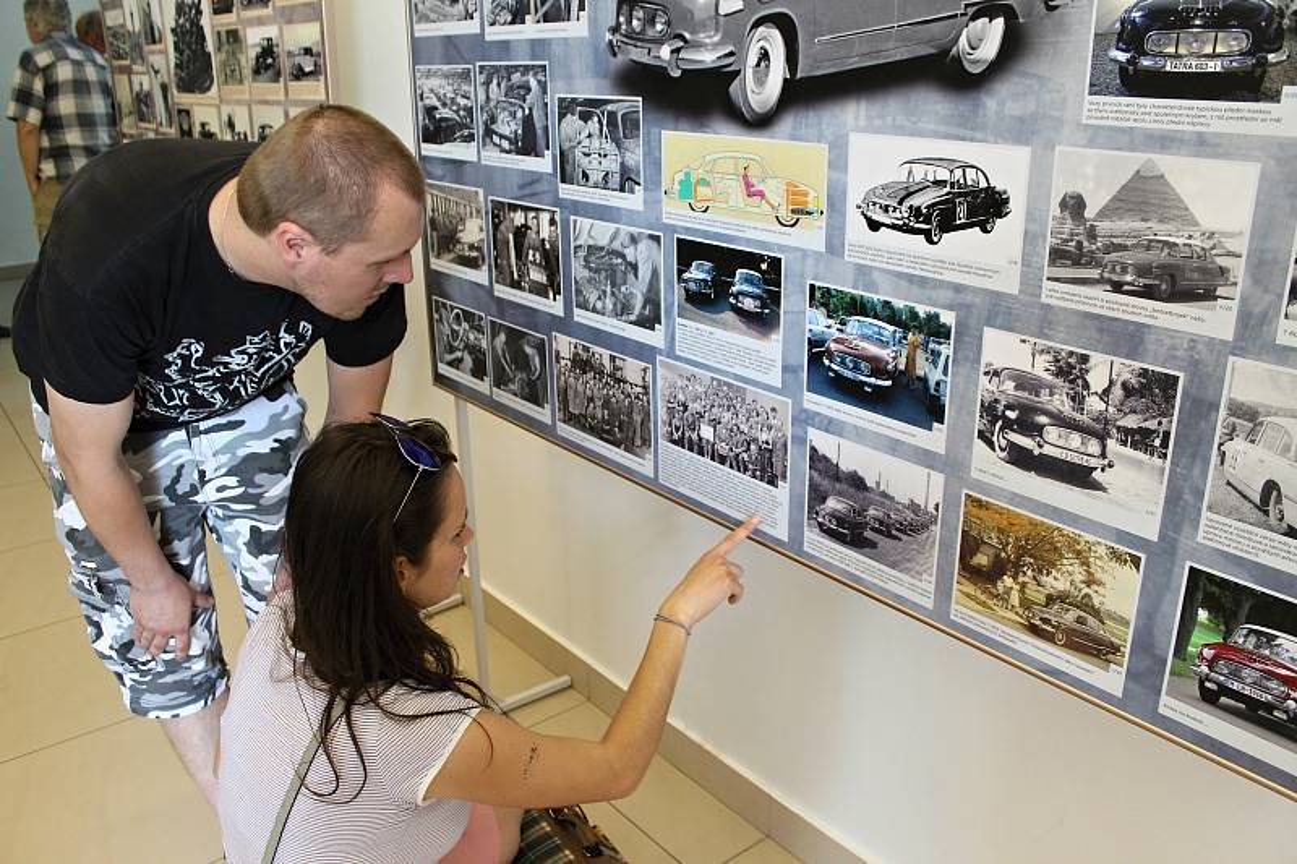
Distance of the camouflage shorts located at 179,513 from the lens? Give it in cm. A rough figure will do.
Roughly 277 centimetres from the viewpoint.
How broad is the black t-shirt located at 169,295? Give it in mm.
506 millimetres, roughly.
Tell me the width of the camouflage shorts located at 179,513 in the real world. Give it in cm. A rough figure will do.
About 40 centimetres, judging by the image.
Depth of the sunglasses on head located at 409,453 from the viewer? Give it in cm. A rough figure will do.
Looks like 208 centimetres.
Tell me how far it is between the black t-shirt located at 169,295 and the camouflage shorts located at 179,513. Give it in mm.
Roughly 489 millimetres.
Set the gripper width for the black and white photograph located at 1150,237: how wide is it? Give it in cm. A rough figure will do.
Around 22 centimetres, I'd say.
